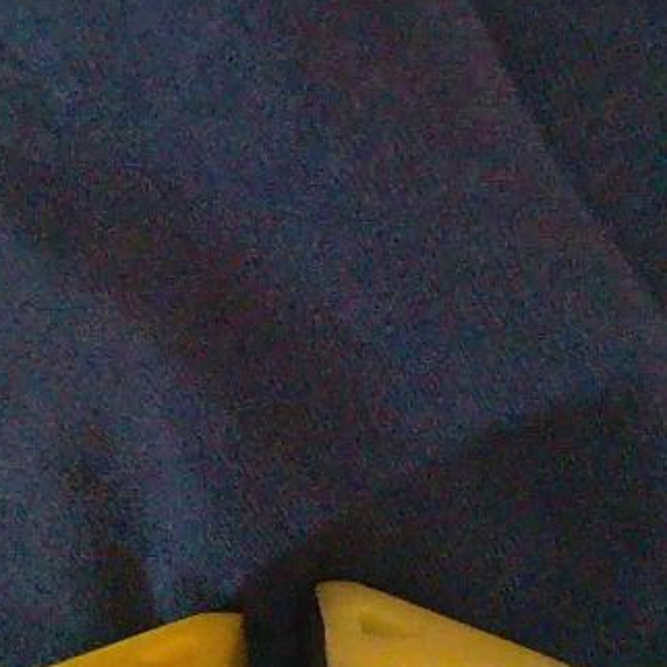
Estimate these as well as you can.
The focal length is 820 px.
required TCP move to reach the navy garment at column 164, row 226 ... left 0.012 meters, up 0.045 meters and forward 0.011 meters
